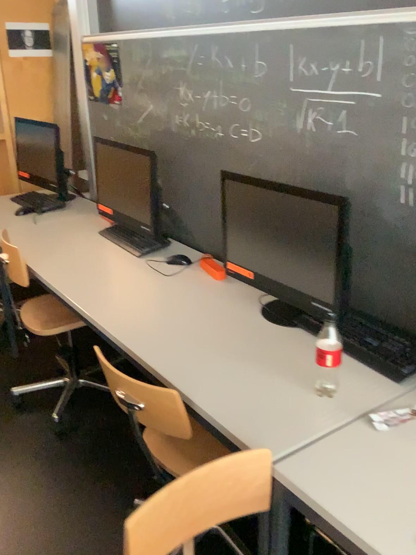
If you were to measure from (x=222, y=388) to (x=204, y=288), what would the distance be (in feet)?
2.27

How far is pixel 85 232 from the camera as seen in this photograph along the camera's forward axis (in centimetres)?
288

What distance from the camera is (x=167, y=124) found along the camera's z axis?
2.62m

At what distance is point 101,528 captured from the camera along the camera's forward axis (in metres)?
1.99

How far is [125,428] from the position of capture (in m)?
2.52

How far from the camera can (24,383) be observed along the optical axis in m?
2.91

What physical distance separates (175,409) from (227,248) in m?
0.73

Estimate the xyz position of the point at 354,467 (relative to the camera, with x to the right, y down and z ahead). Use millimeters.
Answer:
(318, 412, 1202)

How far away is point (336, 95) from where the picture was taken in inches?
69.1

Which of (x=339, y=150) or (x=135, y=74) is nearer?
(x=339, y=150)

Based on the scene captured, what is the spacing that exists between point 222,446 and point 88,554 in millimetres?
698

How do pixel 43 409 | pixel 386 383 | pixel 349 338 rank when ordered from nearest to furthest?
1. pixel 386 383
2. pixel 349 338
3. pixel 43 409

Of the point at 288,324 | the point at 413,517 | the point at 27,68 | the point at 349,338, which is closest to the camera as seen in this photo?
the point at 413,517

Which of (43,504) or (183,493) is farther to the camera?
(43,504)

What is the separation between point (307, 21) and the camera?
5.88 ft

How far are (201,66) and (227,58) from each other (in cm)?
18

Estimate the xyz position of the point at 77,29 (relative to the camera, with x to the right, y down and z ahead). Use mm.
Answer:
(-828, -1576, 3615)

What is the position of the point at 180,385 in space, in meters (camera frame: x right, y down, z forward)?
(-0.08, 0.30, 1.55)

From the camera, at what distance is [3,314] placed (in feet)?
11.1

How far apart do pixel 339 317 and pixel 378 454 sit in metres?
0.62

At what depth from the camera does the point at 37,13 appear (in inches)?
149

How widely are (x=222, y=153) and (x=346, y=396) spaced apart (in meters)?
1.23
